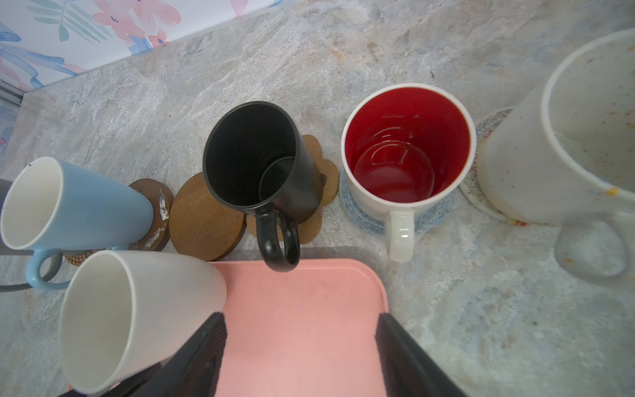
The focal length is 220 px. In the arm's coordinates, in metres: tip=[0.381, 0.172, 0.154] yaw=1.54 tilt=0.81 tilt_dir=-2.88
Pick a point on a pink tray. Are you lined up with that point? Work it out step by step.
Pink tray: pixel (302, 309)
Going straight down, the gripper lands at: (338, 293)
Error right in the image ≈ -0.037 m
Error up in the image ≈ -0.014 m
Image right, in the arm's axes = (cos(yaw), sin(yaw)) = (cos(1.54), sin(1.54)) = (0.031, 1.000)
Image up, in the arm's axes = (-sin(yaw), cos(yaw)) = (-1.000, 0.031)
Move = error right * image right + error up * image up = -0.037 * (0.031, 1.000) + (-0.014) * (-1.000, 0.031) = (0.013, -0.037) m
Goal = tip + move = (0.381, 0.172) + (0.013, -0.037) = (0.394, 0.135) m
Length of the move = sqrt(0.013^2 + (-0.037)^2) = 0.039 m
Lined up (within 0.02 m)? 0.039 >= 0.02, so no
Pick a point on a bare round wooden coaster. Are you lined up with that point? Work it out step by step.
Bare round wooden coaster: pixel (202, 220)
Going straight down, the gripper lands at: (338, 293)
Error right in the image ≈ -0.159 m
Error up in the image ≈ 0.077 m
Image right, in the arm's axes = (cos(yaw), sin(yaw)) = (cos(1.54), sin(1.54)) = (0.031, 1.000)
Image up, in the arm's axes = (-sin(yaw), cos(yaw)) = (-1.000, 0.031)
Move = error right * image right + error up * image up = -0.159 * (0.031, 1.000) + 0.077 * (-1.000, 0.031) = (-0.082, -0.157) m
Goal = tip + move = (0.381, 0.172) + (-0.082, -0.157) = (0.299, 0.015) m
Length of the move = sqrt((-0.082)^2 + (-0.157)^2) = 0.177 m
Lined up (within 0.02 m)? 0.177 >= 0.02, so no
